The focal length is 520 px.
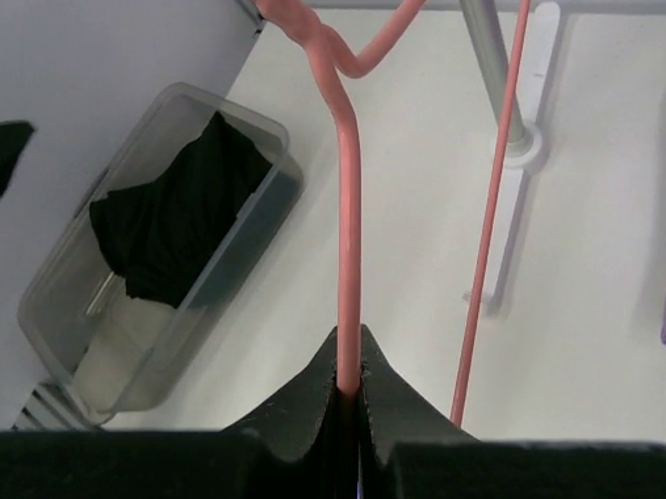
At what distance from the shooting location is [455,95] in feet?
2.039

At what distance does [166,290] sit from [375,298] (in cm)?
27.8

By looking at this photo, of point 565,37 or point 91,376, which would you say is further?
point 91,376

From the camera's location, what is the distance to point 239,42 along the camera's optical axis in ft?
3.071

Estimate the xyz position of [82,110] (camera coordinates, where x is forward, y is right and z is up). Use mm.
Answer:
(769, -364, 201)

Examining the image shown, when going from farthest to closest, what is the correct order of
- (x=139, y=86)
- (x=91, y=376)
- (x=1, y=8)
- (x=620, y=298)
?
(x=139, y=86) → (x=91, y=376) → (x=1, y=8) → (x=620, y=298)

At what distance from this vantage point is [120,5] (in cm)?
76.9

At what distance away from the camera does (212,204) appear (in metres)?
0.659

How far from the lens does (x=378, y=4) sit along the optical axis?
2.496ft

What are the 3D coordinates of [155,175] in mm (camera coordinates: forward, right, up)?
(810, -272, 114)

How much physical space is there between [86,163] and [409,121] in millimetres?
490

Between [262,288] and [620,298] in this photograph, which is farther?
[262,288]

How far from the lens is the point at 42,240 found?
0.776 meters

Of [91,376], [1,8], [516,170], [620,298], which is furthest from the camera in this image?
[91,376]

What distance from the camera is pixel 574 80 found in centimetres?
54.8

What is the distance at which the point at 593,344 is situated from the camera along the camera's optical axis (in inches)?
17.35

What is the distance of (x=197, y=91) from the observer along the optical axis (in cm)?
74.1

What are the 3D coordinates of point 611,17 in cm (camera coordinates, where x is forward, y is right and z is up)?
(55.4, 30.8, 25.7)

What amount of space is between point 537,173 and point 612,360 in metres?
0.204

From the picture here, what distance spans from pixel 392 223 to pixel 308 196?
0.449 ft

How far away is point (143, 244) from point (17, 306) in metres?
0.249

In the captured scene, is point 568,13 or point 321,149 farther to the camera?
point 321,149

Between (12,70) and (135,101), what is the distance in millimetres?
172
